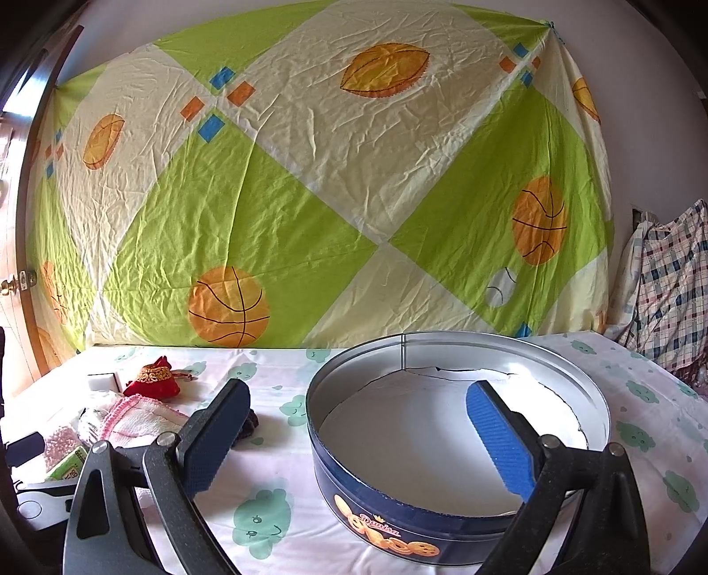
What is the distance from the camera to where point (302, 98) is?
1.031 feet

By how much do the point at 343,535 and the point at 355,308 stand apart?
1.107 feet

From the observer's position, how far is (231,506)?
15.5 centimetres

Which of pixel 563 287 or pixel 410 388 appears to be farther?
pixel 563 287

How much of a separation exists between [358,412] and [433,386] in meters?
0.104

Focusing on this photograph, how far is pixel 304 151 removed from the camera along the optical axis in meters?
0.339

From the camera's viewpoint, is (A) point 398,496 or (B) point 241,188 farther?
(B) point 241,188

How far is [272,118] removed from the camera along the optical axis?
0.320 meters

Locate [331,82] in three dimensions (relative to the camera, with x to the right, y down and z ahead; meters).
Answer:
(-0.039, -0.337, 0.309)

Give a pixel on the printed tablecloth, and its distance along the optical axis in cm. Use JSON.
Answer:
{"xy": [275, 478], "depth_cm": 19.3}

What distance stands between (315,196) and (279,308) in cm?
18.0

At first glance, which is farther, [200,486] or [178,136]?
[178,136]

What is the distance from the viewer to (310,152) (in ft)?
1.115

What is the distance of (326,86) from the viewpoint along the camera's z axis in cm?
31.1

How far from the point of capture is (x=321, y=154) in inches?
13.45

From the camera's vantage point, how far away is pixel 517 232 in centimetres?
40.0

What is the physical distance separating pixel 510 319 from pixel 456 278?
13.8cm

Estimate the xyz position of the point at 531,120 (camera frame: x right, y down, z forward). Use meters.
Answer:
(0.325, -0.345, 0.339)
